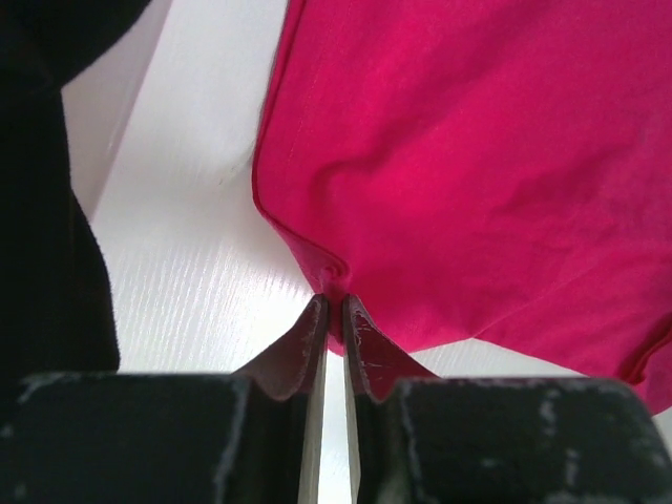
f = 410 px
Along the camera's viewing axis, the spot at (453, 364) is 267 mm out.
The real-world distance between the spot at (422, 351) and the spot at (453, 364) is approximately 29 mm.
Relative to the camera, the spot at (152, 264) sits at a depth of 187 mm.
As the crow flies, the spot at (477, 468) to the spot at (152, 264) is 183 mm.
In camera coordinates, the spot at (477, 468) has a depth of 31 mm.
